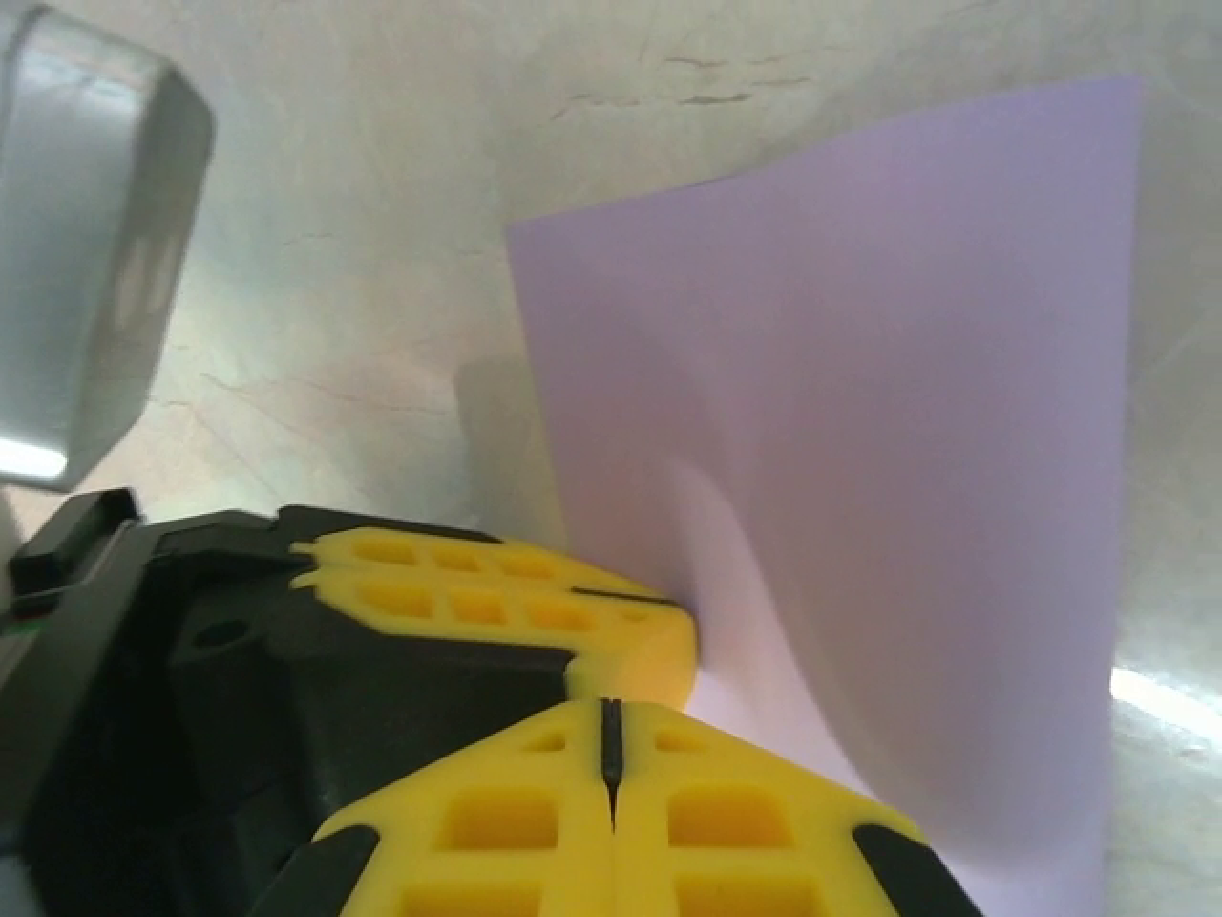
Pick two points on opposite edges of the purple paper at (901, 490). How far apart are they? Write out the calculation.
True span ≈ 8.5 cm
Edge pixels: (559, 475), (1120, 500)
Apparent span = √((1120 − 559)² + (500 − 475)²) = 562 px
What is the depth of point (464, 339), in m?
0.139
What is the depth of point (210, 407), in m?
0.201
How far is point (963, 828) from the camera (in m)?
0.116
